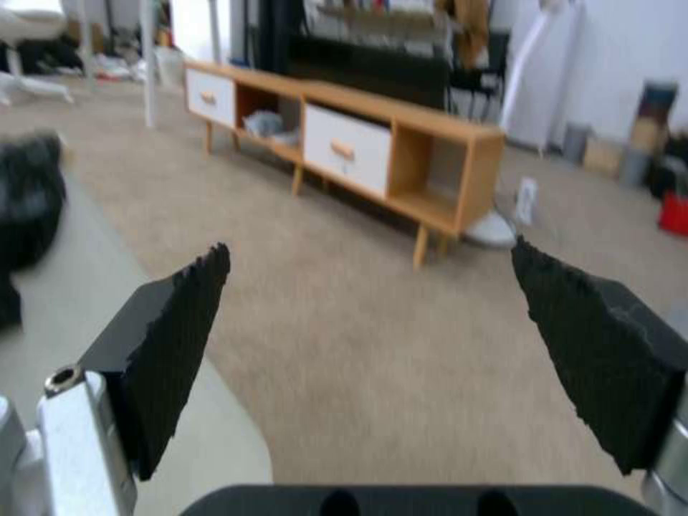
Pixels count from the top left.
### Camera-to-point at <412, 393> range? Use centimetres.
roughly 82.7 cm

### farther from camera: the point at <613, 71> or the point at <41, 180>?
the point at <613, 71>

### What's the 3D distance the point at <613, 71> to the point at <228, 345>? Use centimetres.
roughly 407.6 cm

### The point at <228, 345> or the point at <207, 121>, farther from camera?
the point at <207, 121>

